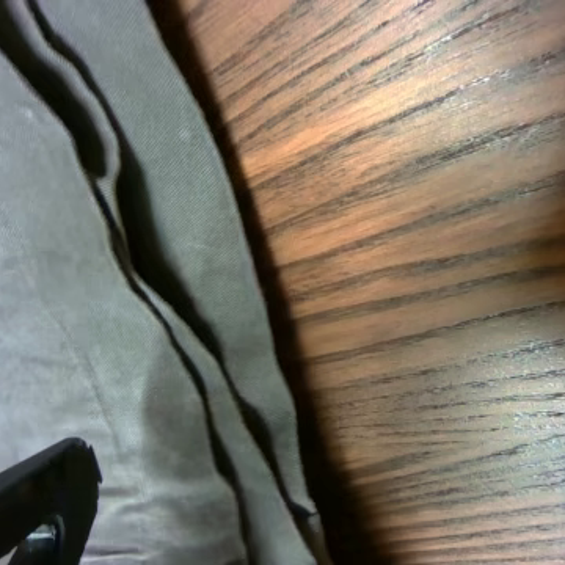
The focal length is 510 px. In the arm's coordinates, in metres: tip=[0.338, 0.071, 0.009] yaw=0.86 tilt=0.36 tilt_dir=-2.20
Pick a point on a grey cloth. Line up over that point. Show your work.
Grey cloth: at (30, 171)
Where the gripper would land: (366, 401)
Gap right in the picture: about -0.075 m
Gap up in the picture: about 0.046 m
Picture right, in the arm's axes = (cos(yaw), sin(yaw)) = (cos(0.86), sin(0.86)) = (0.652, 0.758)
Picture up, in the arm's axes = (-sin(yaw), cos(yaw)) = (-0.758, 0.652)
Move = gap right * picture right + gap up * picture up = -0.075 * (0.652, 0.758) + 0.046 * (-0.758, 0.652) = (-0.084, -0.027) m
Goal = tip + move = (0.338, 0.071) + (-0.084, -0.027) = (0.254, 0.044) m
Distance to move = sqrt((-0.084)^2 + (-0.027)^2) = 0.088 m
Lined up before the move (within 0.02 m)? 0.088 >= 0.02, so no
